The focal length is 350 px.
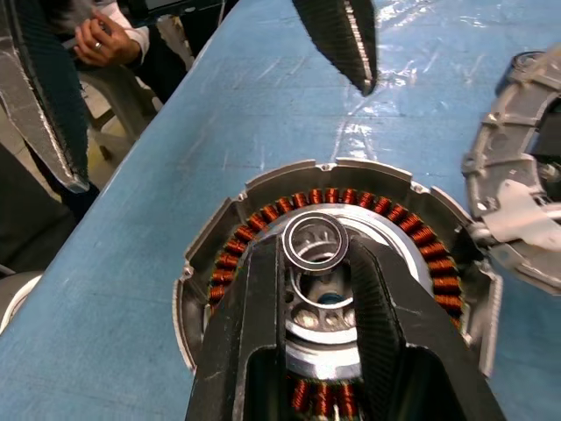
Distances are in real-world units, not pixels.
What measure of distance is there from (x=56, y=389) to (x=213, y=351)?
0.352ft

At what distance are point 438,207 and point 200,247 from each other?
0.08 meters

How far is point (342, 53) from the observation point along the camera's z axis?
94 millimetres

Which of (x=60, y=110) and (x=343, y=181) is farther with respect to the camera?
(x=343, y=181)

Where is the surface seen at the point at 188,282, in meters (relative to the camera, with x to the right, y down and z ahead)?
(-0.028, 0.023, 0.109)

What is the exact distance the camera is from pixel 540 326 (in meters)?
0.11

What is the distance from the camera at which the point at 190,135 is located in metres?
0.23

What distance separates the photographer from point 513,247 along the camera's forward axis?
0.305 feet

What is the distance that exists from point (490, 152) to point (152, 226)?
151mm

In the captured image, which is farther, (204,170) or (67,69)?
(204,170)

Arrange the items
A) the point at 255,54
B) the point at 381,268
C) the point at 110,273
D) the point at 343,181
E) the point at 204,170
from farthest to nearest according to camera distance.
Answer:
1. the point at 255,54
2. the point at 204,170
3. the point at 110,273
4. the point at 343,181
5. the point at 381,268

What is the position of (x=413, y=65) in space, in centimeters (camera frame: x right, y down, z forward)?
(9.6, -10.2, 24.0)

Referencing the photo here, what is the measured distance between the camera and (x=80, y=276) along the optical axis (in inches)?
6.38

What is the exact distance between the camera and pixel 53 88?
0.08m

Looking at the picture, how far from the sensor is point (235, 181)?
0.638 feet

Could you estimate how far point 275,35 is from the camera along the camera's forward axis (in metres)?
0.32

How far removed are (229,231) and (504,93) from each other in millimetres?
103

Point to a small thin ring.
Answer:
(316,243)
